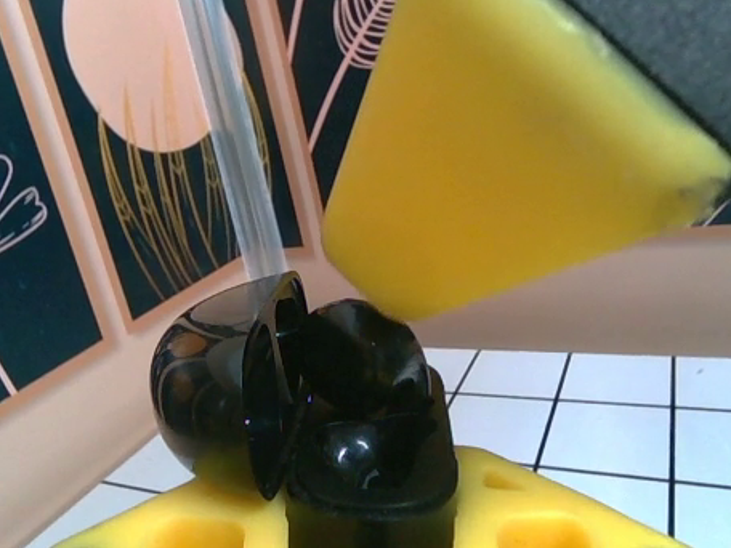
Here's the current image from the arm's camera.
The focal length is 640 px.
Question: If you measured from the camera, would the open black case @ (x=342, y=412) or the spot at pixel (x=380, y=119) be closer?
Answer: I'd say the spot at pixel (x=380, y=119).

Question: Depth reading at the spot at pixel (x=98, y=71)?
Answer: It's about 66.6 cm away.

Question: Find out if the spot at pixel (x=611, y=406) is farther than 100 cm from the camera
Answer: no

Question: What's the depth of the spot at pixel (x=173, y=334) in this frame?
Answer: That's 7.9 cm.

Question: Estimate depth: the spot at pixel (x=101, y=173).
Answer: The camera is 66.8 cm from the spot at pixel (x=101, y=173).

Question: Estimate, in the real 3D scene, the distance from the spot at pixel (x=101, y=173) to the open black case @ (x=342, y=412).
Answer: Approximately 65.8 cm.

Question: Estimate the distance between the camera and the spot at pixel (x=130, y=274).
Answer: Roughly 70.2 cm from the viewpoint.

